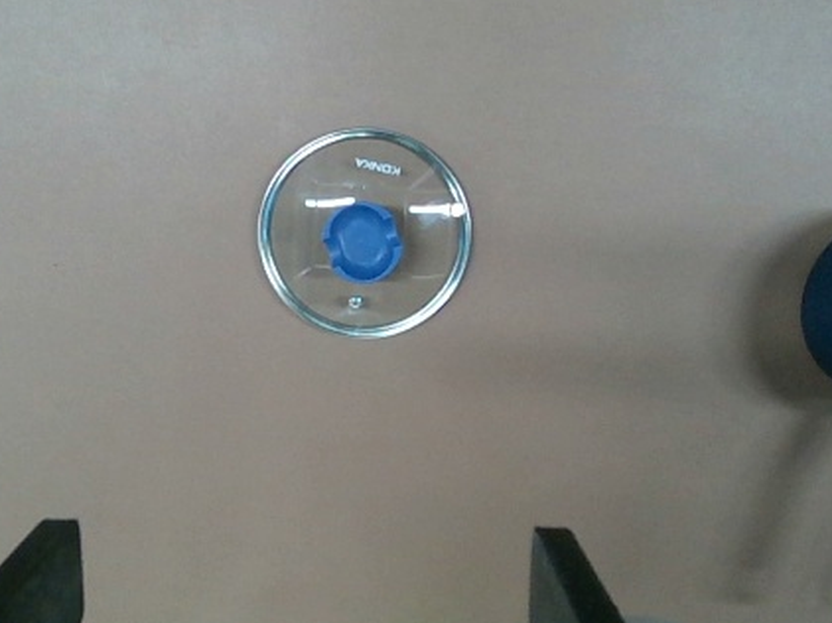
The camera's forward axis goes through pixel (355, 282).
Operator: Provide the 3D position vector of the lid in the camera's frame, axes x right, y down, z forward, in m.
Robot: (0.008, -0.039, 0.572)
